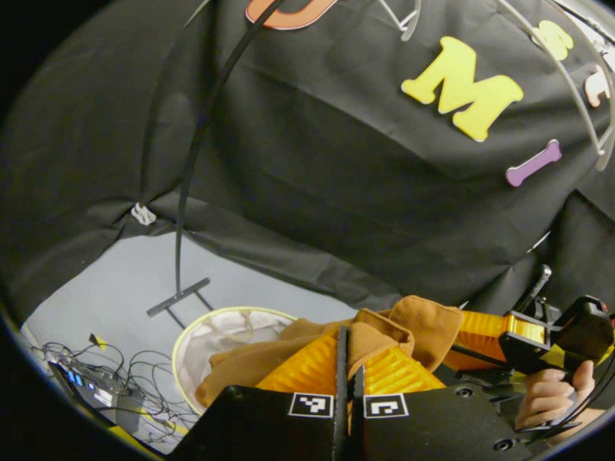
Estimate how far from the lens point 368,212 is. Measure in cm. 78.7
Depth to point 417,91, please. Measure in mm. 507
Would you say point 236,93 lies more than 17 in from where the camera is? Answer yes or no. yes
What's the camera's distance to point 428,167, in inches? 25.2
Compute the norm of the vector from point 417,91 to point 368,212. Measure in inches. 18.1
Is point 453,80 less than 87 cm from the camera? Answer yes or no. yes
